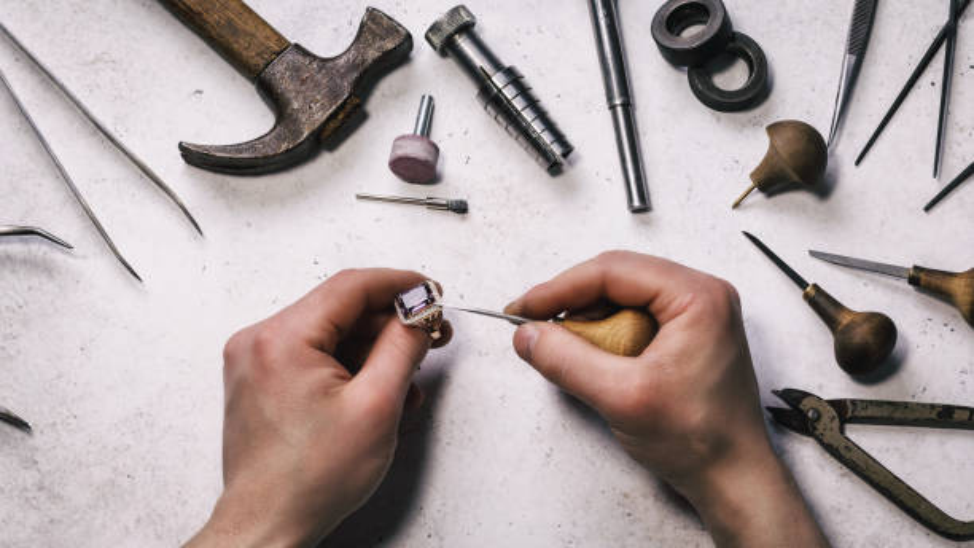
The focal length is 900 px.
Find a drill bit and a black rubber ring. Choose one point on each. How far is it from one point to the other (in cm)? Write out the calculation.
Drill bit: pixel (420, 201), depth ≈ 45.1 cm
Black rubber ring: pixel (747, 90), depth ≈ 44.3 cm
Offset across the image ≈ 17.0 cm
Depth offset = 45.1 − 44.3 = 0.8 cm
Total distance = √(offset across the image² + depth offset²) = √(17.0² + 0.8²) = 17.0 cm
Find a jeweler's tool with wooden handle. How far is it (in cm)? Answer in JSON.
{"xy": [597, 332], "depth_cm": 37.3}
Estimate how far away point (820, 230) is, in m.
0.444
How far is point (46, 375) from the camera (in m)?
0.446
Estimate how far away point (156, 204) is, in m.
0.460
